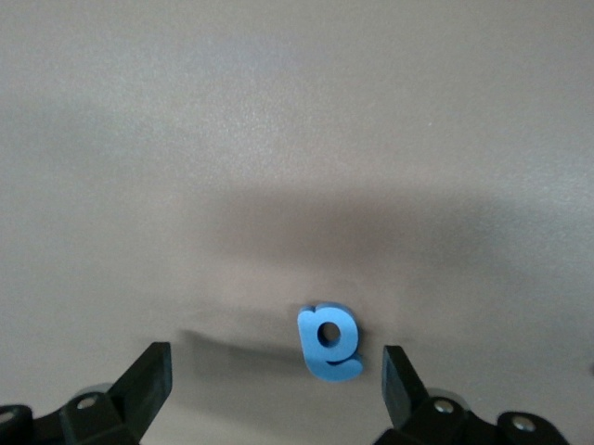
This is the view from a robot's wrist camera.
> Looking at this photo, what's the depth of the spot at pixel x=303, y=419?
~6.4 inches
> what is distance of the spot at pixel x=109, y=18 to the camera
~5.6 inches
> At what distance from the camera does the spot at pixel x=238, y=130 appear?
~5.8 inches
